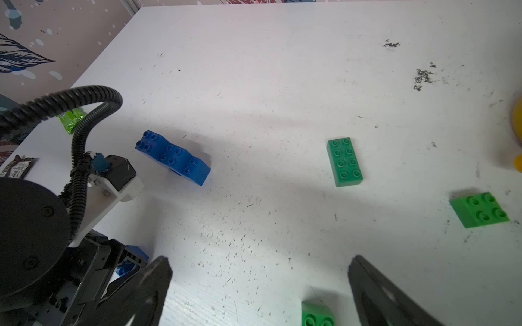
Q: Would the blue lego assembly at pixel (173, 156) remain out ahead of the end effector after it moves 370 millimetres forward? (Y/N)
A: N
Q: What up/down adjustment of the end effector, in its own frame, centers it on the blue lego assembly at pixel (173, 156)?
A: down 27 millimetres
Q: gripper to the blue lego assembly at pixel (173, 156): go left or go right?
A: left
